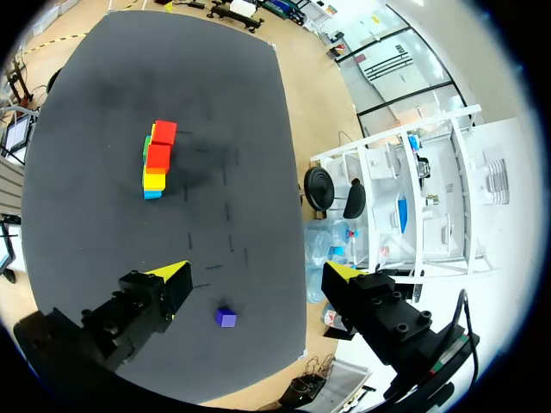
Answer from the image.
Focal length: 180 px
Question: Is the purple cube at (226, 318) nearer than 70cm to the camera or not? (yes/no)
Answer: yes

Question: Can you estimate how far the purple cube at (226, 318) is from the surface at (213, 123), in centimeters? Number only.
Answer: 40.6

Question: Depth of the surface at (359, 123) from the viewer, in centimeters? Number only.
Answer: 281.5

